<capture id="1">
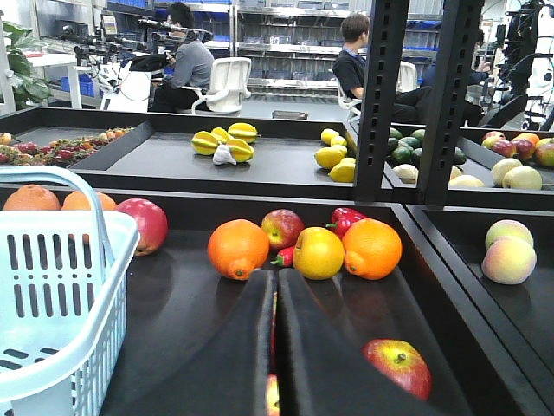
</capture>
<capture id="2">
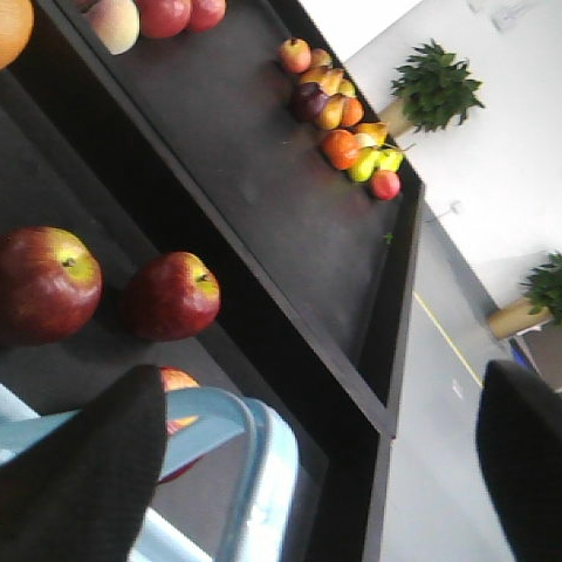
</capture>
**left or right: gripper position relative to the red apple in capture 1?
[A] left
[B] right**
[A] left

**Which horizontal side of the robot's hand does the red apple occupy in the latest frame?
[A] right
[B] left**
[B] left

